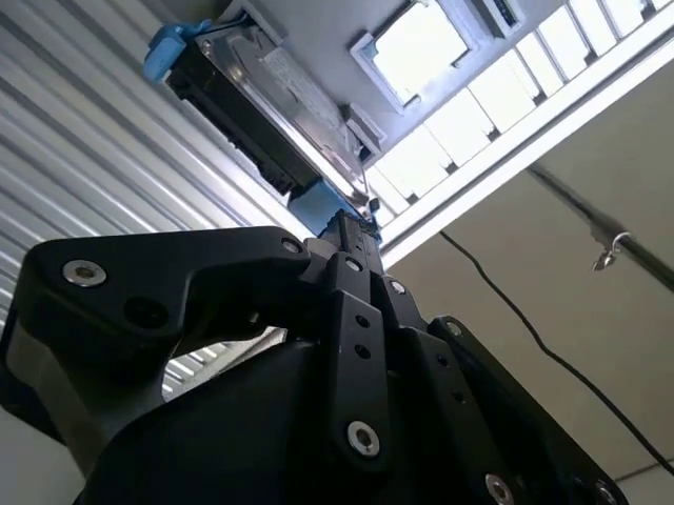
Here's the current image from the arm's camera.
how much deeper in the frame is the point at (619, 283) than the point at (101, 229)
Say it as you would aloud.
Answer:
Seventy-four centimetres
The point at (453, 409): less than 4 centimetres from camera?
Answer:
No
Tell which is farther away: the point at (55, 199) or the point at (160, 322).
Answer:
The point at (55, 199)
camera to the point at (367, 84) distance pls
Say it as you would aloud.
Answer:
Twenty-nine centimetres
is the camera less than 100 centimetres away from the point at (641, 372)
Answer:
No
